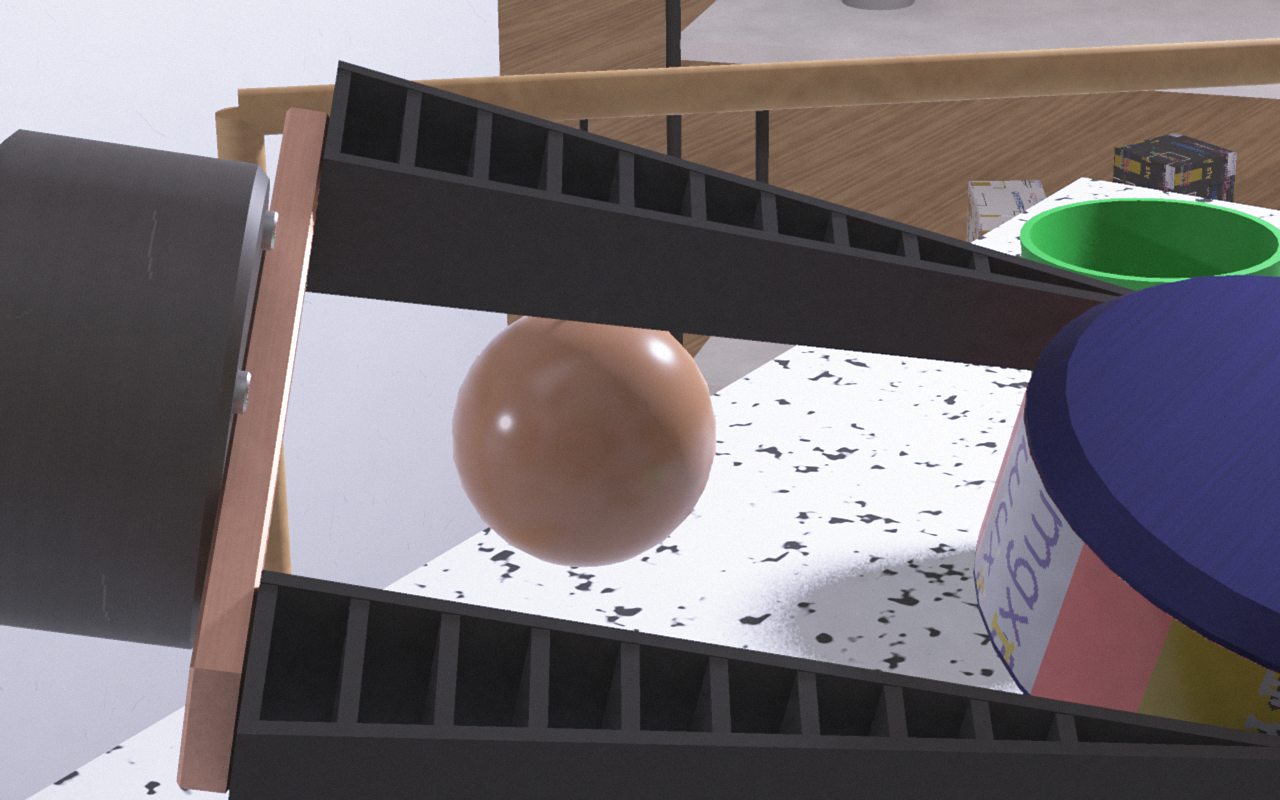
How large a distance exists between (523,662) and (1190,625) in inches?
3.09

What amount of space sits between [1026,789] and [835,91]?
0.287 metres

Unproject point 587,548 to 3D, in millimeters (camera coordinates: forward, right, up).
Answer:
(599, -11, -31)

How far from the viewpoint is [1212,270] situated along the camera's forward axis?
2.959ft

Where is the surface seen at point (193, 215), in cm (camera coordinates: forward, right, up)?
(33.4, -5.2, 2.1)

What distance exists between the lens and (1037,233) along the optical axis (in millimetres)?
888

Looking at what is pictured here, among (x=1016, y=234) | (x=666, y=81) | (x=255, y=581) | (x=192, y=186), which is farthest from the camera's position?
(x=1016, y=234)

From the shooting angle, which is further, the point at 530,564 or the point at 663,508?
the point at 530,564

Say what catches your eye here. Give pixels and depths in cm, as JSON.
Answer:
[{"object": "ball", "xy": [583, 439], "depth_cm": 58.6}]

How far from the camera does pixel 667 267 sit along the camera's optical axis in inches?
15.54

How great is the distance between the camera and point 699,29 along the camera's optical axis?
94.02 inches

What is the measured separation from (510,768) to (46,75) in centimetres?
93.9

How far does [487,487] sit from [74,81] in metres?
0.667

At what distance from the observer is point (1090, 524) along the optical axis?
1.129 feet

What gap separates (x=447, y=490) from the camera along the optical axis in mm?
1505

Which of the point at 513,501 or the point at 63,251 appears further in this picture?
the point at 513,501

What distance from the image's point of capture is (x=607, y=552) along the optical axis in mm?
602

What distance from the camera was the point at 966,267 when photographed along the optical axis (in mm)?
404
